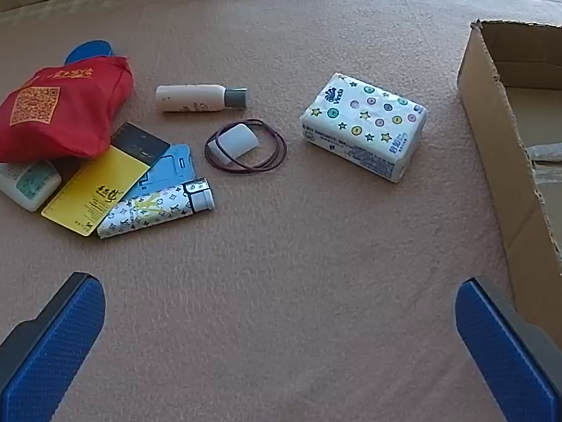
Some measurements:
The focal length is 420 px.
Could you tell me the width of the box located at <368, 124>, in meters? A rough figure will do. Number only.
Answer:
0.08
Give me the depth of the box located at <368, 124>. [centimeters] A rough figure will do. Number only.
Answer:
27
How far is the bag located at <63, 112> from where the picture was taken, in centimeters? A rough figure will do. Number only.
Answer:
27
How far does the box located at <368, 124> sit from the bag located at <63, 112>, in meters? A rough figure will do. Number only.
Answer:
0.21
